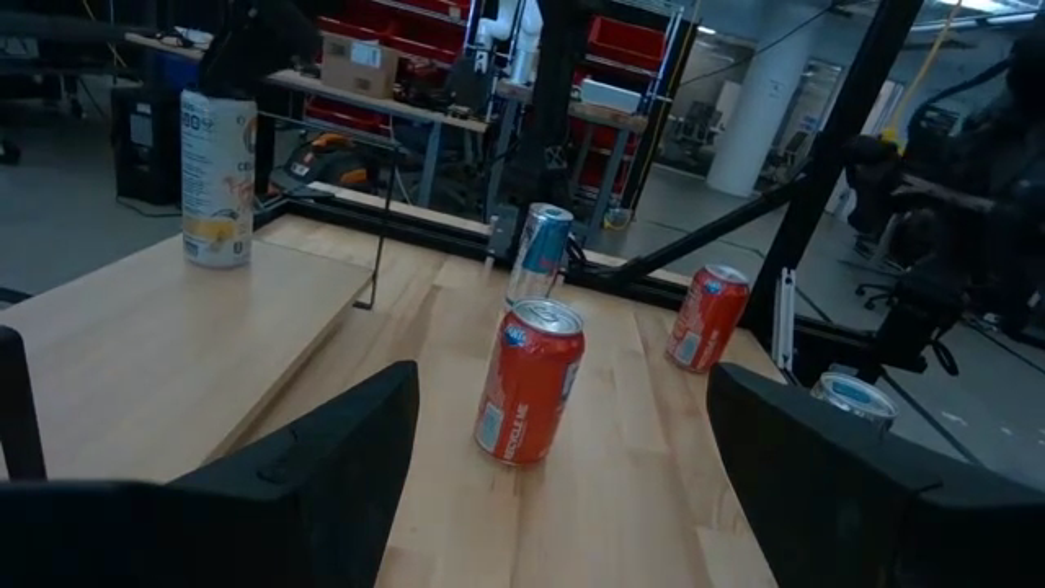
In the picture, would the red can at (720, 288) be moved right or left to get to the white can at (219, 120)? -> Left
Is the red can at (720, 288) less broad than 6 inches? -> Yep
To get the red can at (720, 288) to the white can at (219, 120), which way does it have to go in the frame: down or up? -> Up
